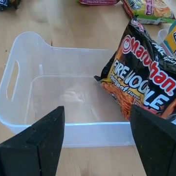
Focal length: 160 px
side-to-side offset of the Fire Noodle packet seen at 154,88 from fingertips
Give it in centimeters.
6.4 centimetres right
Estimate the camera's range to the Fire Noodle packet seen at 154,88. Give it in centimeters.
16.0 centimetres
